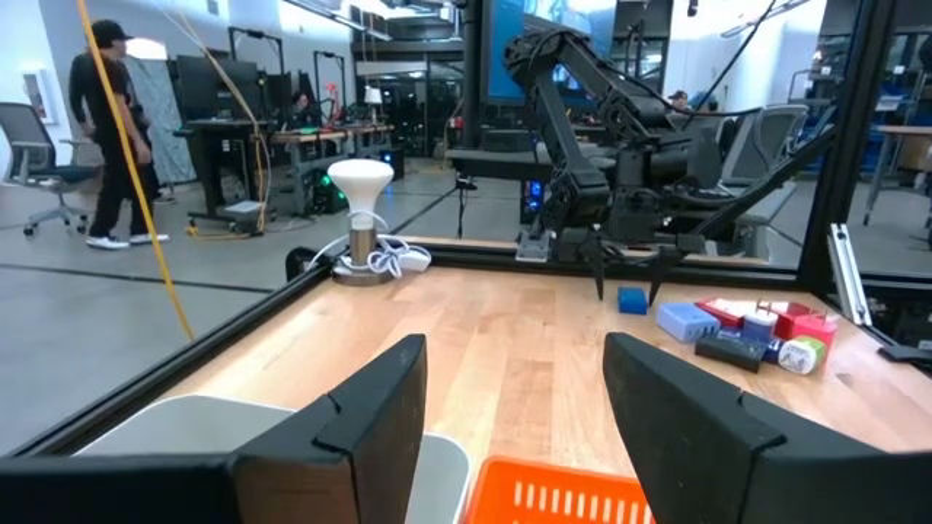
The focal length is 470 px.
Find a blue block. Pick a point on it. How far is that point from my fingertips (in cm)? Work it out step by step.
Where the fingertips would meet: at (513, 349), depth ≈ 11.0 cm
Blue block: at (685, 320), depth ≈ 53.6 cm
Ahead = object depth − fingertip depth = 53.6 − 11.0 = 42.6 cm
Right of the fingertips ≈ 23.5 cm
Down from the fingertips ≈ 4.2 cm
Straight-line distance = √(ahead² + right² + down²) = √(42.6² + 23.5² + 4.2²) = 48.8 cm
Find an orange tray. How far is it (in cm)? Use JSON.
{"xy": [529, 492], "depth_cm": 25.6}
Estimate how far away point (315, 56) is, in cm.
497.8
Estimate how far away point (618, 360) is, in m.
0.098
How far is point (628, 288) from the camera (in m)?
0.651
